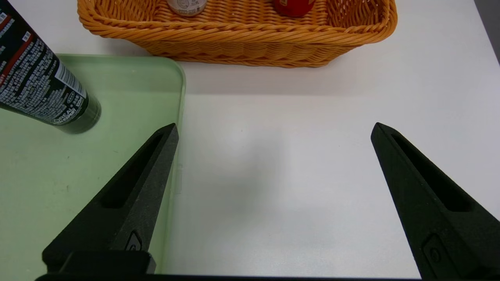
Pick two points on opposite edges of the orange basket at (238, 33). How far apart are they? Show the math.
True size ≈ 27.0 cm
Edges: (93, 33), (391, 33)
Size in pixels = 391 − 93 = 298 px
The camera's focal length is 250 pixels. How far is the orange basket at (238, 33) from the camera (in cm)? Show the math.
Depth = focal length × true size / size in pixels = 250 × 27.0 / 298 = 22.7 cm
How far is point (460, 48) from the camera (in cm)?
34.3
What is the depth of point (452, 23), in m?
0.359
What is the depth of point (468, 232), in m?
0.065
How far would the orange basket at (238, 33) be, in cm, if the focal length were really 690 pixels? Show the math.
Depth = focal length × true size / size in pixels = 690 × 27.0 / 298 = 62.5 cm
